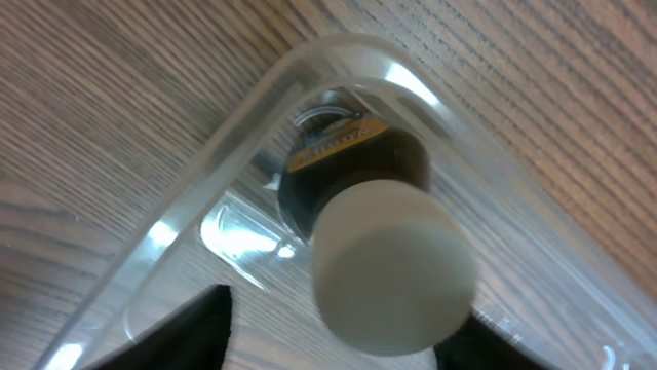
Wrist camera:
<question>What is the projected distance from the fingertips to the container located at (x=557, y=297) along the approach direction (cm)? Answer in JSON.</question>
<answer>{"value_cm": 8.7}</answer>
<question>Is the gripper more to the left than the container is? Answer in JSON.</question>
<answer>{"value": true}</answer>
